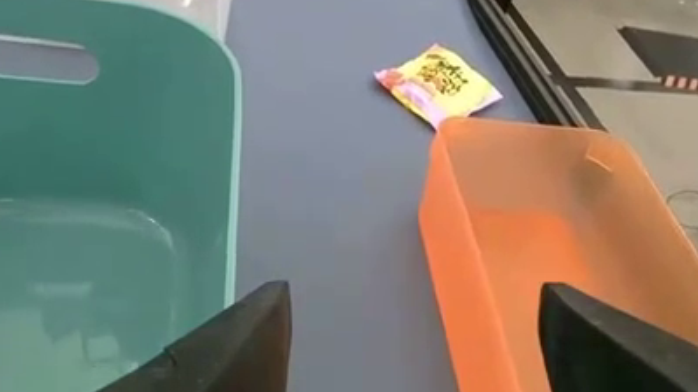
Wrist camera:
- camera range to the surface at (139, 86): 25.7cm
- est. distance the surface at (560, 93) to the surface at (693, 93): 227.3cm
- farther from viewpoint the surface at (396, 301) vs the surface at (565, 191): the surface at (565, 191)
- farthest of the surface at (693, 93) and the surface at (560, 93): the surface at (693, 93)
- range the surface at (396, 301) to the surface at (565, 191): 14.0cm
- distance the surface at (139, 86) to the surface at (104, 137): 3.5cm
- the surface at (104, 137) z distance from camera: 27.4cm
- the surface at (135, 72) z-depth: 25.4cm
